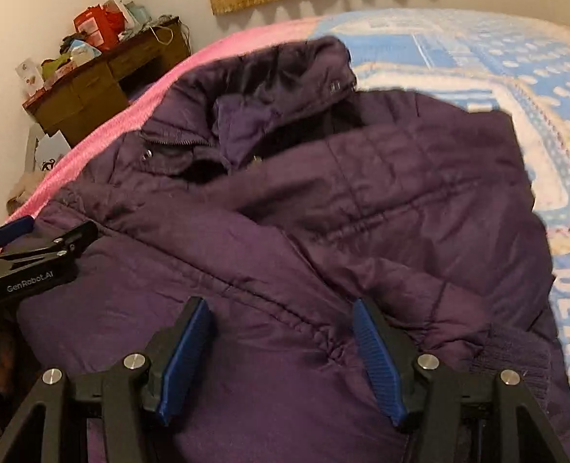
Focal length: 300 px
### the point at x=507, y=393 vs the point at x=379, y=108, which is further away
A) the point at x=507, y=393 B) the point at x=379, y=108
B

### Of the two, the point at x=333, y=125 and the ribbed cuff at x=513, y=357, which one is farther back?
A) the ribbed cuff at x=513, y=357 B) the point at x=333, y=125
B

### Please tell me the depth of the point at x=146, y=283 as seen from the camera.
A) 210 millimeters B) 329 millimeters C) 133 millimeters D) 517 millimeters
C

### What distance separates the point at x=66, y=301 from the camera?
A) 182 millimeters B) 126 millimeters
B

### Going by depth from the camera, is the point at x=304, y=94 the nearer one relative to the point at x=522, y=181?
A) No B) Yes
A

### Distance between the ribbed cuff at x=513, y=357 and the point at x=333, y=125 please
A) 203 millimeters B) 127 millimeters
A

